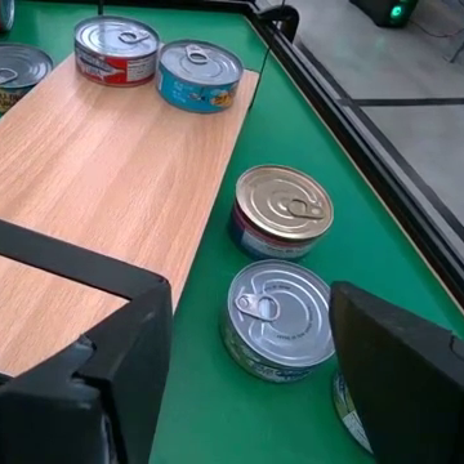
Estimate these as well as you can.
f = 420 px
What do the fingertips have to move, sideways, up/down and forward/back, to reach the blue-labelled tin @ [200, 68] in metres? left by 0.017 metres, up by 0.062 metres, forward by 0.346 metres
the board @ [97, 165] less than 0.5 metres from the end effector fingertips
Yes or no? yes
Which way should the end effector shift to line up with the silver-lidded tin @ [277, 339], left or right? right
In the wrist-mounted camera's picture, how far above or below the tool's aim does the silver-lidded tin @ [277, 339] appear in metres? down by 0.114 metres
